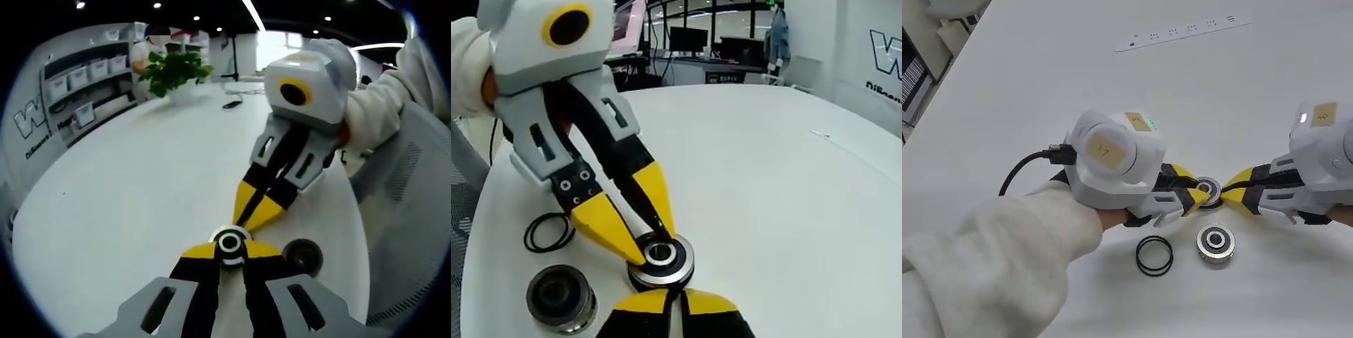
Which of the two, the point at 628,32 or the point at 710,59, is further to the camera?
the point at 710,59

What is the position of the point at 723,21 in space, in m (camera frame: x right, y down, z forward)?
(0.904, -2.838, 3.420)

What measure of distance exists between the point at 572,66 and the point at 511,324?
6.46 inches

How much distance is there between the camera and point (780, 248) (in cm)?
14.7

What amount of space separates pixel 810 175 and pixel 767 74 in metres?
2.347

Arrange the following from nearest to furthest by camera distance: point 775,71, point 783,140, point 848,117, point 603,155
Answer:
point 603,155 → point 783,140 → point 848,117 → point 775,71

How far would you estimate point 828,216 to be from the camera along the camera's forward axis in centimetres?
17.6

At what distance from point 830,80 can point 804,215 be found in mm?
2308

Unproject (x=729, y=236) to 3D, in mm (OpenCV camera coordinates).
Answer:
(41, 51, 159)

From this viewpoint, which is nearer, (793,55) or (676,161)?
(676,161)

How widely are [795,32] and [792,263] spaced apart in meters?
2.648

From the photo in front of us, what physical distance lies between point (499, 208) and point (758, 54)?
275.3 centimetres

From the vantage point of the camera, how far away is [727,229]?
164mm

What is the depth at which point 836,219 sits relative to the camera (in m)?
0.171

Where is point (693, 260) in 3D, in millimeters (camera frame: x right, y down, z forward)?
(10, 53, 120)

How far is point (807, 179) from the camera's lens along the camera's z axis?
9.15 inches

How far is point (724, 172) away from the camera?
23.9cm

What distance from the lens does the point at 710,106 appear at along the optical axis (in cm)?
47.0

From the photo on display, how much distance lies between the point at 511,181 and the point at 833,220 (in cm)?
36.4

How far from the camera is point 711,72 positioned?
2.040 meters

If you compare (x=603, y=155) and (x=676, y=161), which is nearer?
(x=603, y=155)

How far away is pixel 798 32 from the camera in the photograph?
1.800m

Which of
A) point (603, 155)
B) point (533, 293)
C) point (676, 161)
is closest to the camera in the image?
point (533, 293)
